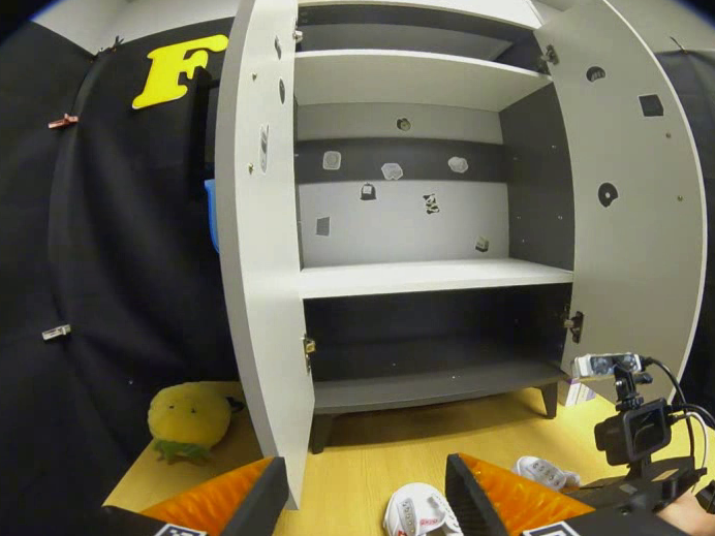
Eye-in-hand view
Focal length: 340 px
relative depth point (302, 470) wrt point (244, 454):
-17.6 centimeters
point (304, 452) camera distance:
33.0 centimeters
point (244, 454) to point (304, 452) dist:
23.9 centimeters
